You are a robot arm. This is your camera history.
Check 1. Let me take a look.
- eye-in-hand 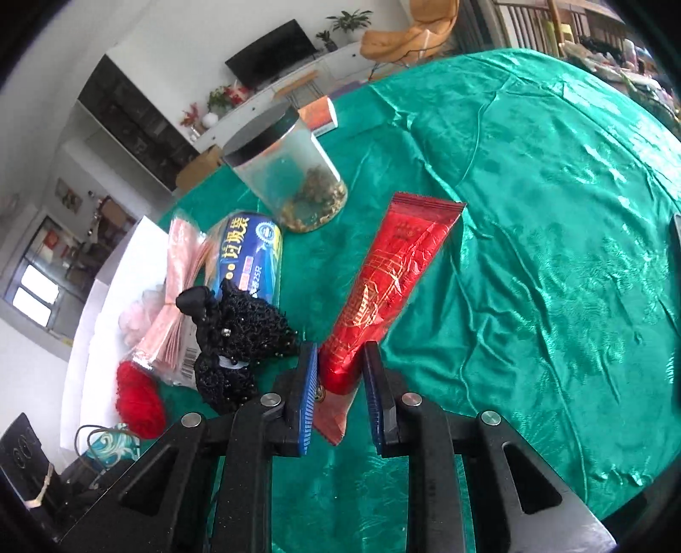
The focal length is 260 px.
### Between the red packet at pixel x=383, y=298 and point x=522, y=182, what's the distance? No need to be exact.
179 mm

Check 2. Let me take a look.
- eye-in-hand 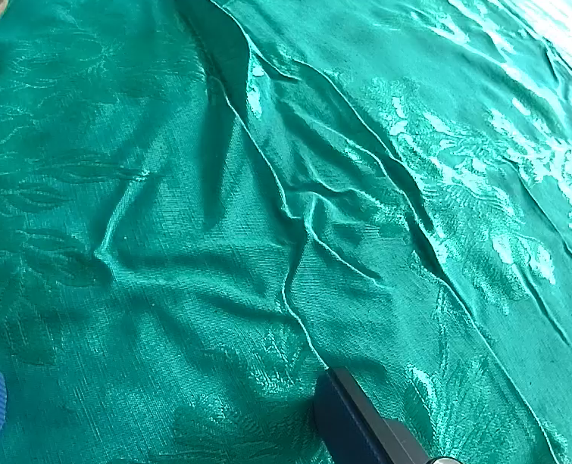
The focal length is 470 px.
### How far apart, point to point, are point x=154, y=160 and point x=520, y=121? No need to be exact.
184 mm

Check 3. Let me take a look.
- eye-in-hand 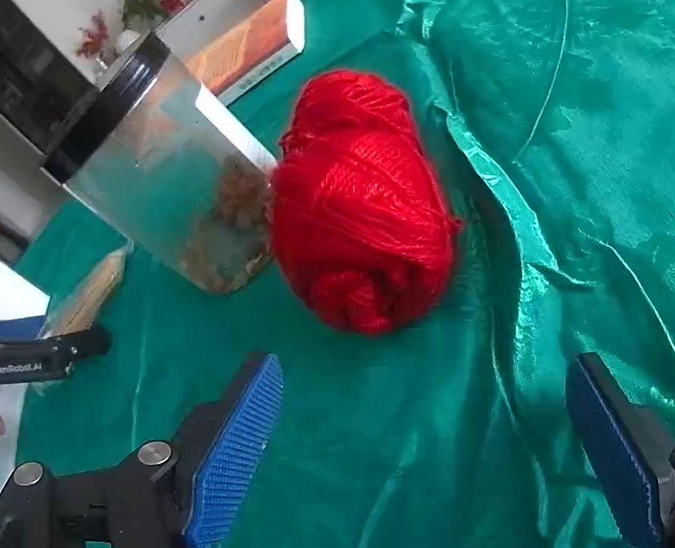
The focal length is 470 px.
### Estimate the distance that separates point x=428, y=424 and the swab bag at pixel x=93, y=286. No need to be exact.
285 mm

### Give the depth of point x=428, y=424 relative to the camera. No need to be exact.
137 mm

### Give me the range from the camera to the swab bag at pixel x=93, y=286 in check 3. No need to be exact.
325 mm

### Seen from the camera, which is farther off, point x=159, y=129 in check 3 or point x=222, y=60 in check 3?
Point x=222, y=60 in check 3

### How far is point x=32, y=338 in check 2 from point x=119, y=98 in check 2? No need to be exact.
97 mm

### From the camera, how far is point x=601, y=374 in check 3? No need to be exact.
89 mm

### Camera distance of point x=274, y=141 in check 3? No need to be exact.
298 mm

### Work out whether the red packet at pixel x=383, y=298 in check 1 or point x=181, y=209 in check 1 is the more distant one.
Point x=181, y=209 in check 1

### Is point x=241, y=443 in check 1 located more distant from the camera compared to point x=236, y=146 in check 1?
No

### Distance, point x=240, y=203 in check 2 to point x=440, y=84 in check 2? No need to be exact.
132 mm

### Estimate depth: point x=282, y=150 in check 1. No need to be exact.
196 mm

